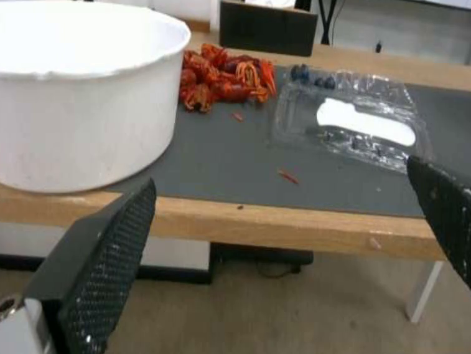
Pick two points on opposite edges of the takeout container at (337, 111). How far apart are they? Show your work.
Real span ~ 20.3 cm
Opposite edges: (278, 97), (428, 133)
Apparent span = sqrt((428 - 278)**2 + (133 - 97)**2) = 154 px
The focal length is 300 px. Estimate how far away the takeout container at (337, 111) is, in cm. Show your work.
Depth = focal length * real span / apparent span = 300 * 20.3 / 154 = 39.5 cm
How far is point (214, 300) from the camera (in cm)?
115.3
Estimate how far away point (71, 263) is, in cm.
7.8
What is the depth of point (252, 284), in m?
1.227
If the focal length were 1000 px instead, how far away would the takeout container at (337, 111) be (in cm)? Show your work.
Depth = focal length * real span / apparent span = 1000 * 20.3 / 154 = 131.8 cm
